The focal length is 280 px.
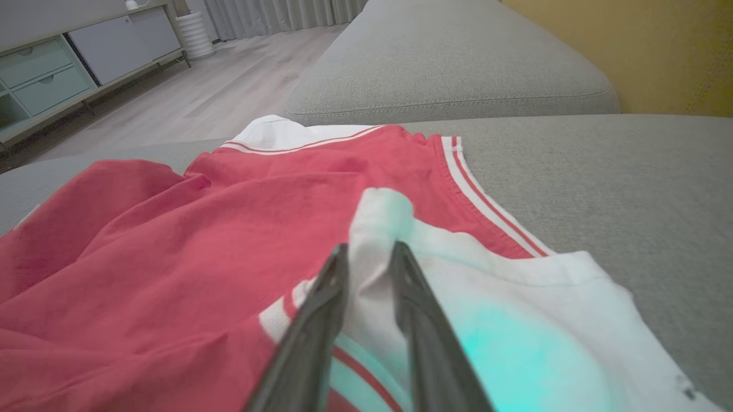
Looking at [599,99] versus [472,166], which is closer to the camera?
[472,166]

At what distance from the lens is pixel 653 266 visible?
132 millimetres

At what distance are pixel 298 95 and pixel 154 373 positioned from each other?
1.619ft

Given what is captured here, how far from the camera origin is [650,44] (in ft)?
1.22

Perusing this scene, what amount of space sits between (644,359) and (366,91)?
1.502 ft

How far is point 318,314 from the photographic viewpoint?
7.4 centimetres

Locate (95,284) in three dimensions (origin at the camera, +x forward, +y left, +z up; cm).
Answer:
(13.1, 13.0, -2.7)

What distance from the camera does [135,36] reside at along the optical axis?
1933mm

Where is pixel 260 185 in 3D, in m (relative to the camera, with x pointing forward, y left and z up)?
(0.160, 0.061, 0.025)

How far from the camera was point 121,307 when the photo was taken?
128mm

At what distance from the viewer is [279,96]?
1548mm

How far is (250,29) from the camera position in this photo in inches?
123.78

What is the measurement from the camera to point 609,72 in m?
0.45

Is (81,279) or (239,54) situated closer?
(81,279)

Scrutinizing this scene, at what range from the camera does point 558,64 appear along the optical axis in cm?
42.7

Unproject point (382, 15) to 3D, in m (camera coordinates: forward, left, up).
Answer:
(0.866, -0.047, 0.664)

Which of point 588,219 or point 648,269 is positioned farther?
point 588,219

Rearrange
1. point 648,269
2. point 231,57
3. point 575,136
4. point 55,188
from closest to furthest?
1. point 648,269
2. point 575,136
3. point 55,188
4. point 231,57

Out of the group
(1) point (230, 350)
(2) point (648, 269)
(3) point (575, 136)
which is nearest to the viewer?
(1) point (230, 350)

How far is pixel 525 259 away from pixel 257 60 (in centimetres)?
273.4

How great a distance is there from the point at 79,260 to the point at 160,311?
0.06 m

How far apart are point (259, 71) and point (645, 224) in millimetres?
2356
